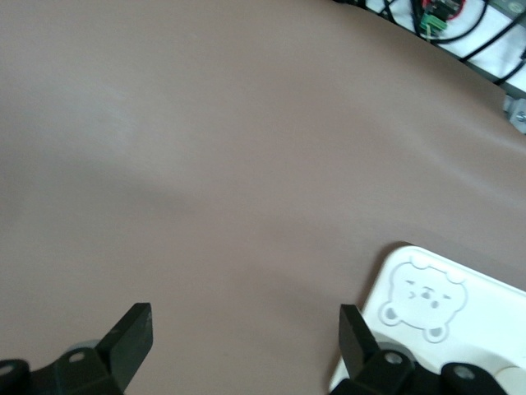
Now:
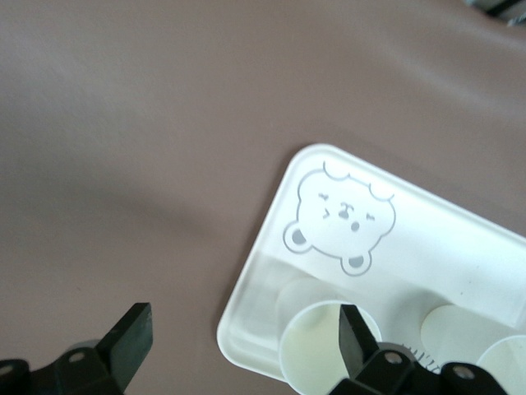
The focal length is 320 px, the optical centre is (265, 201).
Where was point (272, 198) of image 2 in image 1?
[370, 284]
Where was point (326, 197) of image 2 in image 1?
[412, 283]
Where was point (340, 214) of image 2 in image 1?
[423, 295]
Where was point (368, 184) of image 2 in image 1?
[445, 272]
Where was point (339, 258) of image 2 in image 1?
[423, 329]
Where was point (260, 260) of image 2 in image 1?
hidden
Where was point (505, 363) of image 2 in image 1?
out of view
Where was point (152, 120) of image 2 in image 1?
[282, 229]
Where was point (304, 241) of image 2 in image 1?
[395, 316]
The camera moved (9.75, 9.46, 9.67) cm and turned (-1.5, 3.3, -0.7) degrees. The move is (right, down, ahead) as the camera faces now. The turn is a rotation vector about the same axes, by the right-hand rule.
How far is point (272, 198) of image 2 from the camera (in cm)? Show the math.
Match in image 1: (370, 284)
Lens distortion: small
Corrected for the turn = (370, 284) rotated by (1.5, -3.3, 0.7) degrees = (348, 275)
Disparity in y = 275 − 198 = 77 px
Pixels from centre = 275 − 201 = 74 px
Depth = (focal length × move down − pixels from centre × move ahead) / disparity = (320 × 9.46 − 74 × 9.67) / 77 = (3027.2 − 715.58) / 77 = 2311.62 / 77 = 30.0 cm
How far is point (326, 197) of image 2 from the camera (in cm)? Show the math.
Match in image 1: (412, 283)
Lens distortion: small
Corrected for the turn = (412, 283) rotated by (1.5, -3.3, 0.7) degrees = (388, 274)
Disparity in y = 274 − 197 = 77 px
Pixels from centre = 274 − 201 = 73 px
Depth = (focal length × move down − pixels from centre × move ahead) / disparity = (320 × 9.46 − 73 × 9.67) / 77 = (3027.2 − 705.91) / 77 = 2321.29 / 77 = 30.1 cm
